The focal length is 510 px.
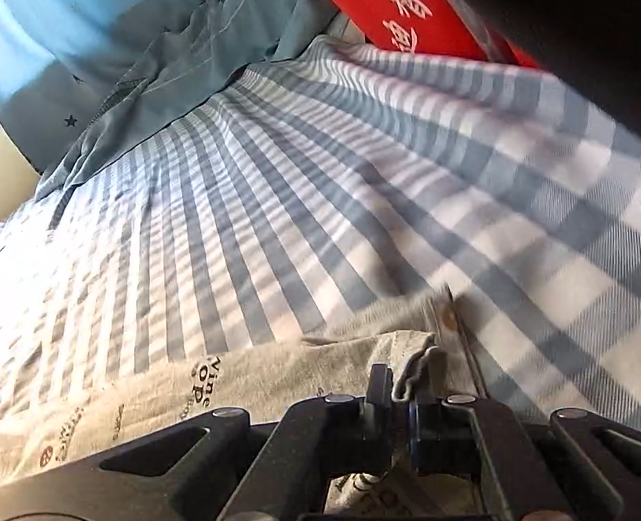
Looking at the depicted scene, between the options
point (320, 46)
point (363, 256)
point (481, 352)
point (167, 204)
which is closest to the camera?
point (481, 352)

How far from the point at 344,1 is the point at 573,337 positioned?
408 mm

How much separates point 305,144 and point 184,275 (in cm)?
18.8

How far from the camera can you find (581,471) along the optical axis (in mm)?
66

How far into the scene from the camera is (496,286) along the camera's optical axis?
0.235 meters

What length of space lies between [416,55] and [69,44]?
1.189 meters

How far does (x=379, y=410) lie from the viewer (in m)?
0.105

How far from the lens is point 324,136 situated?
496mm

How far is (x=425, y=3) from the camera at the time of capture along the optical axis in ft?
1.221

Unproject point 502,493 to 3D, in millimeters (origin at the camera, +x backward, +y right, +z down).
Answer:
(-61, 24, 32)

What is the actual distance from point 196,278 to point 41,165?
1.153 metres

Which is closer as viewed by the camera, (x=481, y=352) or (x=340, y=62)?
(x=481, y=352)

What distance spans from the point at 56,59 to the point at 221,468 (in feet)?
4.911

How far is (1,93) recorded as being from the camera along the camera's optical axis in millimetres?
1178

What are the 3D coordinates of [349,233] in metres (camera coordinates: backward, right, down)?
(-0.325, 0.018, -0.017)

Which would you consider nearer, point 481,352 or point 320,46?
point 481,352

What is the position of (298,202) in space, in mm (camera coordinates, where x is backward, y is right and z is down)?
(-414, -18, -47)

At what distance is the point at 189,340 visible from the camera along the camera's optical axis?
1.103 feet

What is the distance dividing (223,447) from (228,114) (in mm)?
688

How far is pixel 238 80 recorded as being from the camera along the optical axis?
3.225 ft

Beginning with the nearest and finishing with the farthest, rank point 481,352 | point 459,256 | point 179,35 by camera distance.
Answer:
point 481,352, point 459,256, point 179,35

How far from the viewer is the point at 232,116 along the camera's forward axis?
0.691m

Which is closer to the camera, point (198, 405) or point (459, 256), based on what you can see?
point (198, 405)
